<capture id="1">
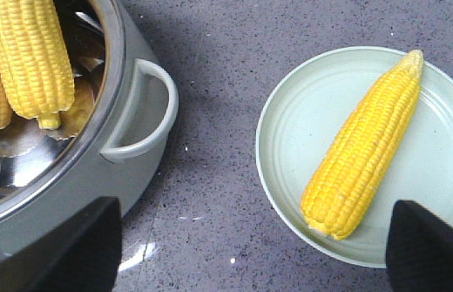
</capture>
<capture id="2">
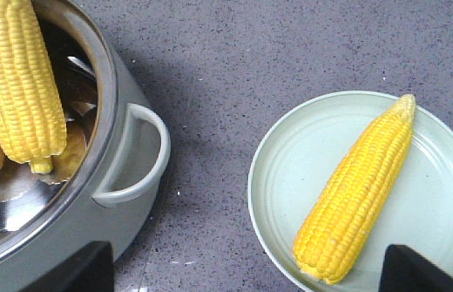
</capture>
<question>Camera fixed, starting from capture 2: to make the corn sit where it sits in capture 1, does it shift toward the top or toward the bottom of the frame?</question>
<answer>toward the top</answer>
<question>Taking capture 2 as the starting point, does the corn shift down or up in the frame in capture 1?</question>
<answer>up</answer>
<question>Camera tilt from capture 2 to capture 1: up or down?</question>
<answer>down</answer>
